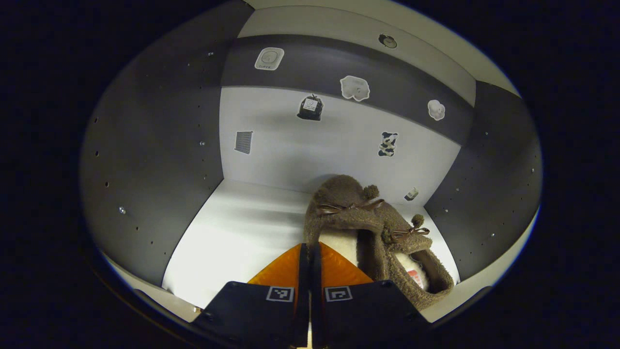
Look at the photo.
quick check: the spot at <306, 273> or the spot at <347, 61> closer to cam? The spot at <306, 273>
What is the depth value of the white shelf at <232, 237>? Approximately 18.2 cm
What is the depth value of the spot at <410, 110>? Approximately 20.3 cm
Q: distance between the spot at <347, 61> and the white shelf at <232, 237>? Approximately 32.4 cm
How far away does the spot at <248, 277> sit from the point where this was shot? Approximately 14.0 cm
